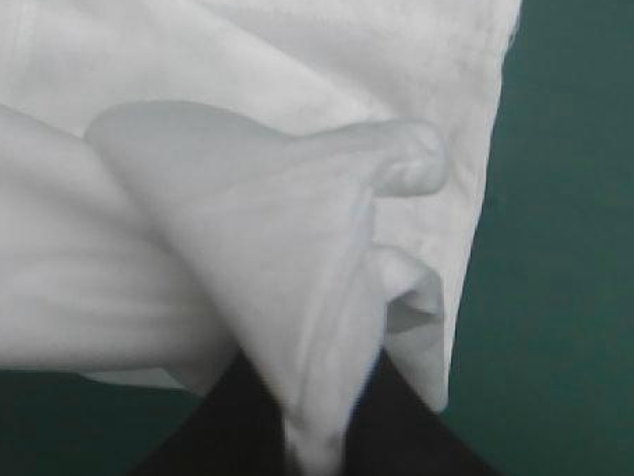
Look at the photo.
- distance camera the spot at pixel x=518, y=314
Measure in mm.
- around 237 mm
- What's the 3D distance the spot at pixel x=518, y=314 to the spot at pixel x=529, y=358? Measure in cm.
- around 1.5 cm
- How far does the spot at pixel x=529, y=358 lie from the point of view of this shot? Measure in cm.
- around 24.0 cm
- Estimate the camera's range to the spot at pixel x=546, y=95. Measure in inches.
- around 8.8 in
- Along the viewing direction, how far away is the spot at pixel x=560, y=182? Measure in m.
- around 0.228 m
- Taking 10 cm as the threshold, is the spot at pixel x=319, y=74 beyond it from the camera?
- yes
